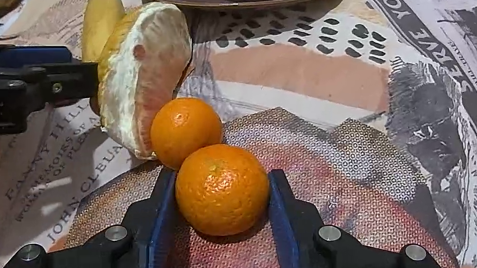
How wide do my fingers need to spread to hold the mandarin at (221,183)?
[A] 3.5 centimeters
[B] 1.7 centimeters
[A] 3.5 centimeters
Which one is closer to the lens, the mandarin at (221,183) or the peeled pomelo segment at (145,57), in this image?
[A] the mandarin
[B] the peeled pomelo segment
[A] the mandarin
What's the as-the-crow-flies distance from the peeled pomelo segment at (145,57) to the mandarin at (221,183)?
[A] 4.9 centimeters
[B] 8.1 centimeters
[B] 8.1 centimeters
